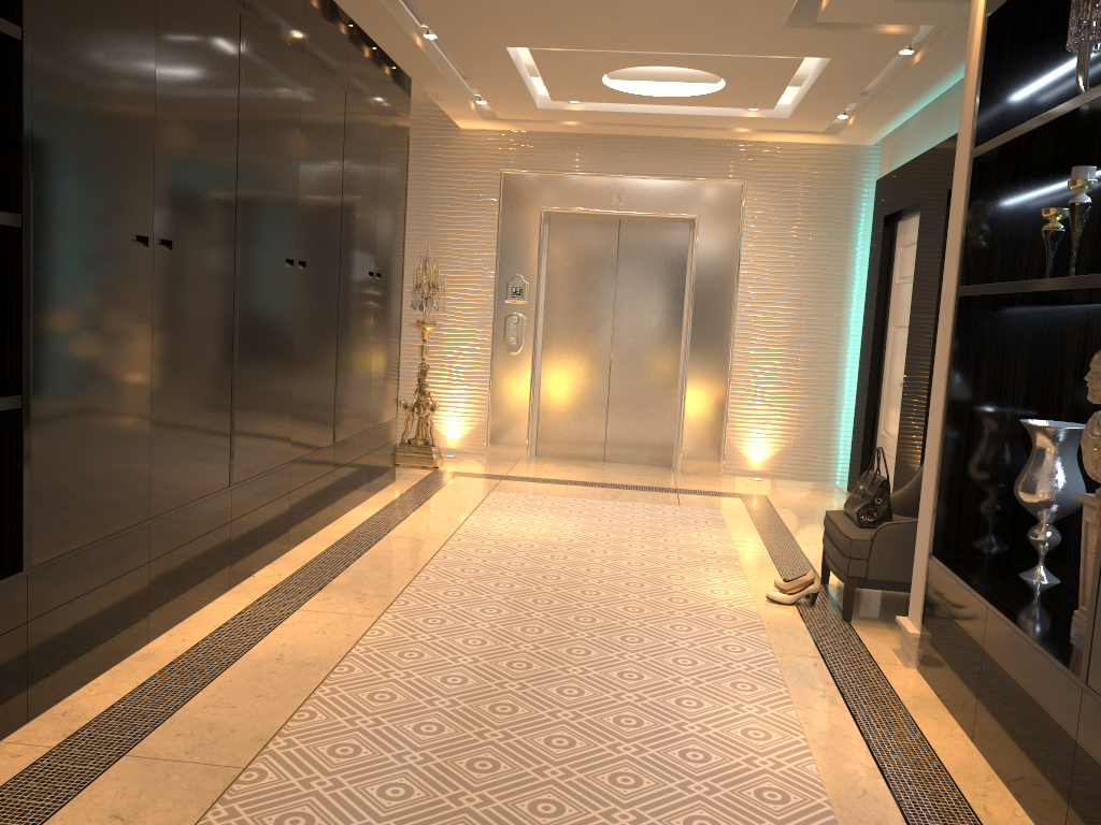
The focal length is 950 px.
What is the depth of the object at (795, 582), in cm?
443.2
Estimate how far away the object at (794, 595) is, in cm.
424.8
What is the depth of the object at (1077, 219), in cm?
291.8
